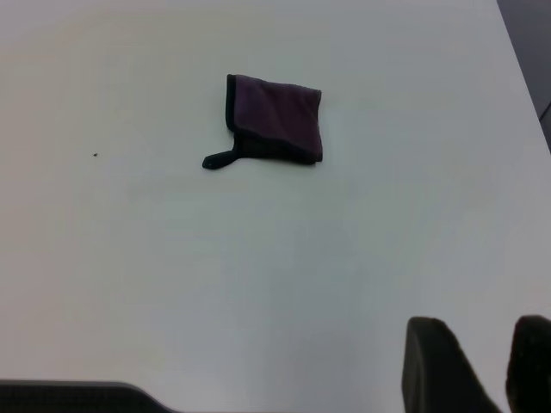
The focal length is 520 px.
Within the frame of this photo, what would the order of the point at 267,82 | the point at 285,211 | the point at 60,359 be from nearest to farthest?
the point at 60,359
the point at 285,211
the point at 267,82

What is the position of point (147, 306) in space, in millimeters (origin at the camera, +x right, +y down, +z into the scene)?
(-114, 89, 488)

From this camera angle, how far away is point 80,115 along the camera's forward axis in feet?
1.982

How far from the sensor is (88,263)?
50.8cm

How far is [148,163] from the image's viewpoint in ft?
1.884

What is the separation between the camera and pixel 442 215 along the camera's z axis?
0.558 metres

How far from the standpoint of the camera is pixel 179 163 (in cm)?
57.6

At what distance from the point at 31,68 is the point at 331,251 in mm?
425

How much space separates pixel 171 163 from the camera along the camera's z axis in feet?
1.887

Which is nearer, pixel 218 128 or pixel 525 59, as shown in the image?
pixel 218 128

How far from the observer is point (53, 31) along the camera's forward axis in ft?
2.216

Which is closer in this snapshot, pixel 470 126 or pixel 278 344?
pixel 278 344

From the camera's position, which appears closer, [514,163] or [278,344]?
[278,344]

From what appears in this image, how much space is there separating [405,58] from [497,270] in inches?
11.97

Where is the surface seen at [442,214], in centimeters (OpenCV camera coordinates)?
(18.2, 0.4, 55.9)

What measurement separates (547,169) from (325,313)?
1.038 feet

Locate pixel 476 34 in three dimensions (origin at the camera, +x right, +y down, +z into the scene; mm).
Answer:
(277, -238, 713)

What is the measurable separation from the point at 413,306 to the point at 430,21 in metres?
0.422

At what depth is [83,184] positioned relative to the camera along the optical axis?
555mm

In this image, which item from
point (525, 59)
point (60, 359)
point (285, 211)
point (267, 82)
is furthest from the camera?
point (525, 59)

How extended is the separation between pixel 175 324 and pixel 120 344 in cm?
4.9

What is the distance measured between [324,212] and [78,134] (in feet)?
0.942

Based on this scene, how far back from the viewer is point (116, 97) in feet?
2.040
